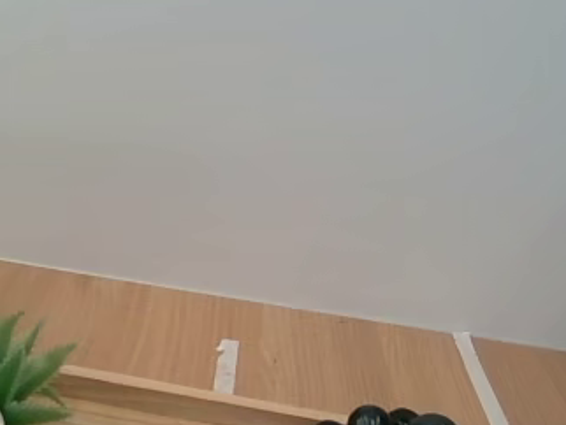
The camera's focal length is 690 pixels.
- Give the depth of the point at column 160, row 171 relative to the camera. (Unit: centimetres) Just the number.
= 46.5
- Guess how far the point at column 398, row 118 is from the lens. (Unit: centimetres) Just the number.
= 45.3
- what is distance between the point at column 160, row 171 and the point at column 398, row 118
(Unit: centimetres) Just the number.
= 15.7
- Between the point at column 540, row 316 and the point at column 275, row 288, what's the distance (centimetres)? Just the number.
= 18.6
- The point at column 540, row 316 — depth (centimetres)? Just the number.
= 50.3
